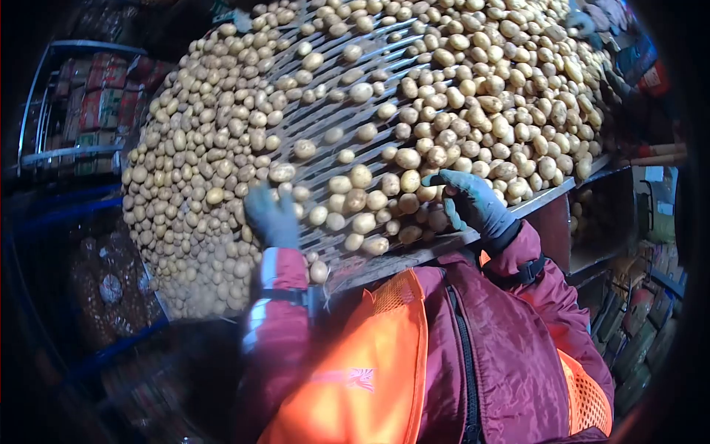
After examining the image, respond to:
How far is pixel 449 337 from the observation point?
0.174 metres

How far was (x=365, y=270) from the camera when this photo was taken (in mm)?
516

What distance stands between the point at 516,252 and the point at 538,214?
1.202 feet

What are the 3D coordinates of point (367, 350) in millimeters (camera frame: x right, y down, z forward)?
(20, 135, 198)

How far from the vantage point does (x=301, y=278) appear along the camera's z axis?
1.446 feet

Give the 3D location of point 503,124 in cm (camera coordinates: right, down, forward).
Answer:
(34.0, -19.7, 38.2)

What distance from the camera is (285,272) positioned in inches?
15.85

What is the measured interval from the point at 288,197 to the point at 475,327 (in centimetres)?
45.3

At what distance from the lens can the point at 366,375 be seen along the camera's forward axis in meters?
0.168

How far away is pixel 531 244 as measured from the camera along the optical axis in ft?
0.860

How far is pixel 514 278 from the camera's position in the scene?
294mm

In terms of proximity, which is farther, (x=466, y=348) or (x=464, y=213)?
(x=464, y=213)

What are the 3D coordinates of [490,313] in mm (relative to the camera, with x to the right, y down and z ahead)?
(151, 105, 190)

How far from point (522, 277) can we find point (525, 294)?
3.4cm

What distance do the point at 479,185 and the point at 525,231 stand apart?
107mm

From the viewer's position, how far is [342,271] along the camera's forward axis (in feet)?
1.816

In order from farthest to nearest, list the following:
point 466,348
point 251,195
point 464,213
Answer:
1. point 251,195
2. point 464,213
3. point 466,348

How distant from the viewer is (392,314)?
251mm

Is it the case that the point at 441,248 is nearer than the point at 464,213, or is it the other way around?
the point at 464,213

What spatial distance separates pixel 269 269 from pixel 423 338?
1.040 feet

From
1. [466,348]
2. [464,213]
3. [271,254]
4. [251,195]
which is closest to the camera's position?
[466,348]

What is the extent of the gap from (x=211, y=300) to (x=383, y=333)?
65.5cm
